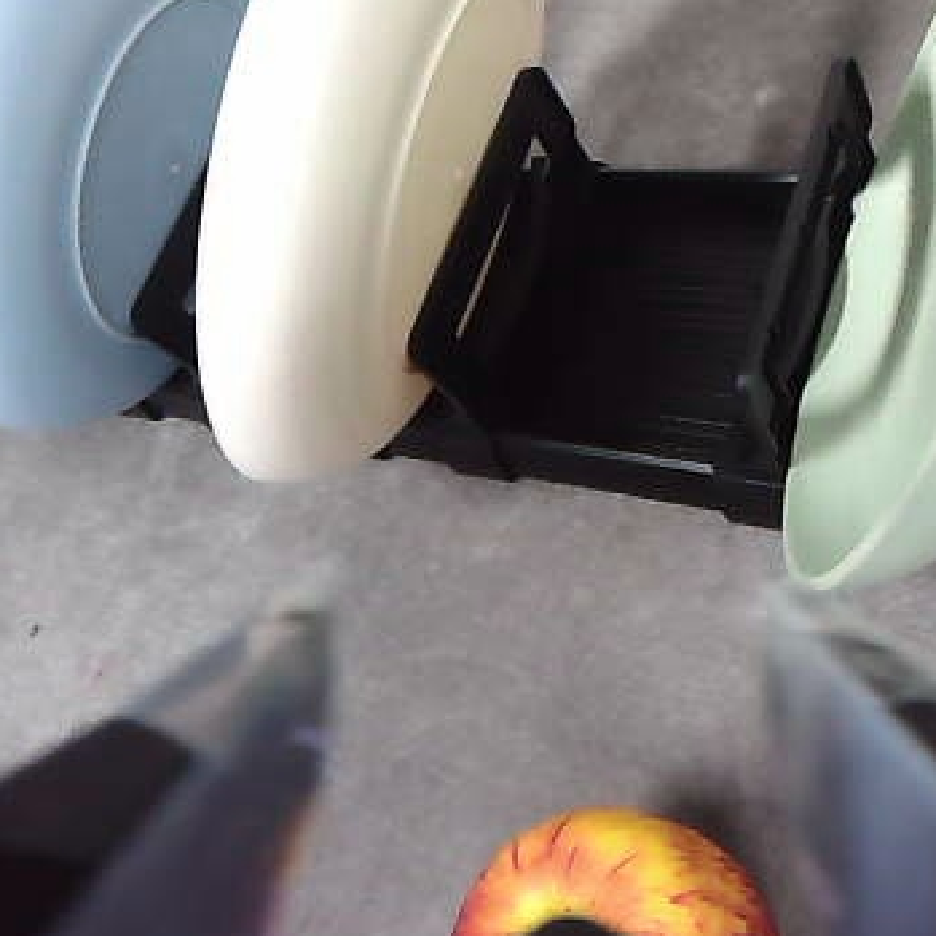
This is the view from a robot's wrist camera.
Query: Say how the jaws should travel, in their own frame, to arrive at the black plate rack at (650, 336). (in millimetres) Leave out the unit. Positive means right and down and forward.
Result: (+33, +60, +257)
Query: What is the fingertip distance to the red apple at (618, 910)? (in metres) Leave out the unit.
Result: 0.150
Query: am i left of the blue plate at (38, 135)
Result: No.
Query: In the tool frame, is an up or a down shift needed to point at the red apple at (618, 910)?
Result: down
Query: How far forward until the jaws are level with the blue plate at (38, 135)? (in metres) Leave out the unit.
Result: 0.214
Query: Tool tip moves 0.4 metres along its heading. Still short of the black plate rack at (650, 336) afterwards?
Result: No.
